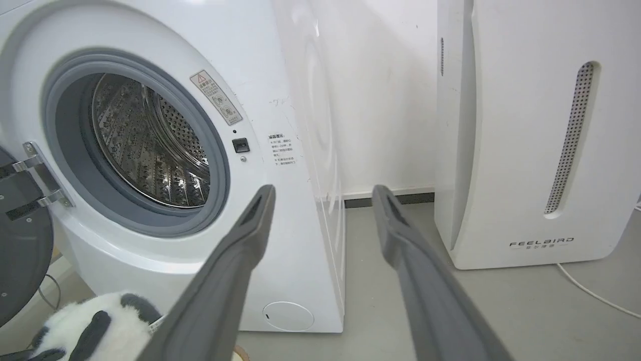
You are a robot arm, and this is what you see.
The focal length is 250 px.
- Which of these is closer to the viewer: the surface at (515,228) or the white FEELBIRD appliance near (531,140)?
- The white FEELBIRD appliance near (531,140)
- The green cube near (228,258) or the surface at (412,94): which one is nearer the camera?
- Not in the image
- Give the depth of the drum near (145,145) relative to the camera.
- 53.8 cm
